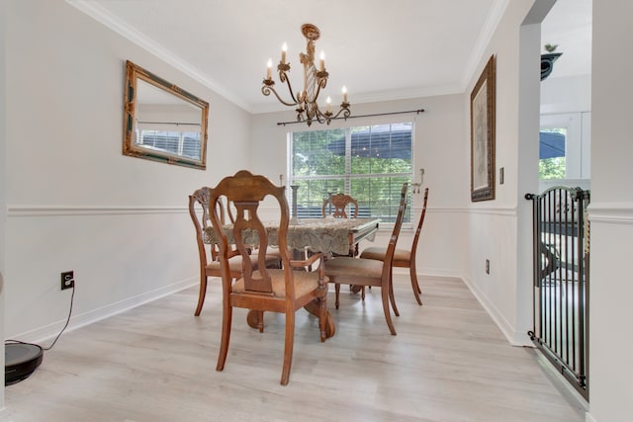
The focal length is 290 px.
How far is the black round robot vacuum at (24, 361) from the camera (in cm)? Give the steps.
Edge pixels: (11, 341), (11, 384)
True size ≈ 21.7 cm
Size in the image = 384 − 341 = 43 px
Depth = focal length × true size ÷ size in the image = 290 × 21.7 ÷ 43 = 146.3 cm
